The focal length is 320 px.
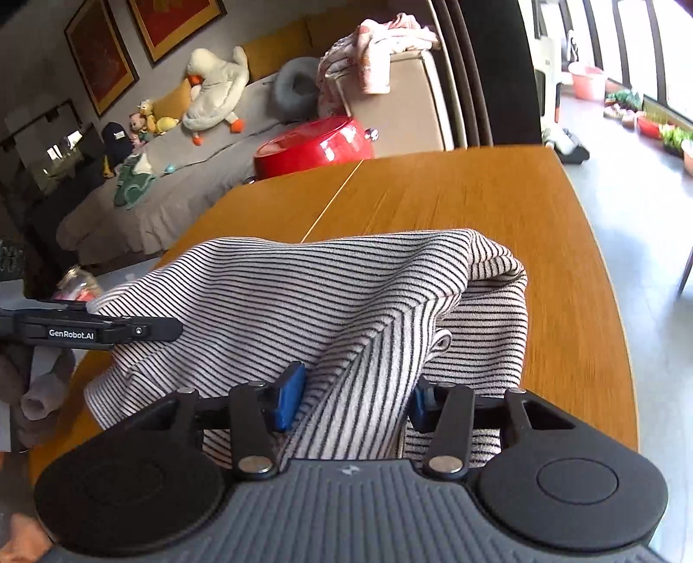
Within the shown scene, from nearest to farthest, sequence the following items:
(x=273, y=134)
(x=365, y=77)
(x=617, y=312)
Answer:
1. (x=617, y=312)
2. (x=365, y=77)
3. (x=273, y=134)

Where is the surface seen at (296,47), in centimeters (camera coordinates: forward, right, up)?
(126.0, -27.2, 123.9)

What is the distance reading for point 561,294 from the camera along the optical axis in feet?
0.581

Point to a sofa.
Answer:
[182, 182]

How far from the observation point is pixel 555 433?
0.060 meters

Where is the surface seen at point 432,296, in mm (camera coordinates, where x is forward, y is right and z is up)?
(135, 35, -1)

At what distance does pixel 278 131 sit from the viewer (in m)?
1.273

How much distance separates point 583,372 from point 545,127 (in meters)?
1.694

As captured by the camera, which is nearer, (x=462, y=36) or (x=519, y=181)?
(x=519, y=181)

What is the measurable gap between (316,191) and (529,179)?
265 millimetres

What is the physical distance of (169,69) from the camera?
1512 millimetres

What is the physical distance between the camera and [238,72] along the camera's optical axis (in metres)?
1.355

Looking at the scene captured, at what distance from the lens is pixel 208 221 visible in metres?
0.478

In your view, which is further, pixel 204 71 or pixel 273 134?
pixel 204 71

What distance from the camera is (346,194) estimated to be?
375 millimetres

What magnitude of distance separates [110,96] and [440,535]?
306.4cm

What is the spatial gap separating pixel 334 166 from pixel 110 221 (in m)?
1.697

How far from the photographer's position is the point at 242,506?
0.045m
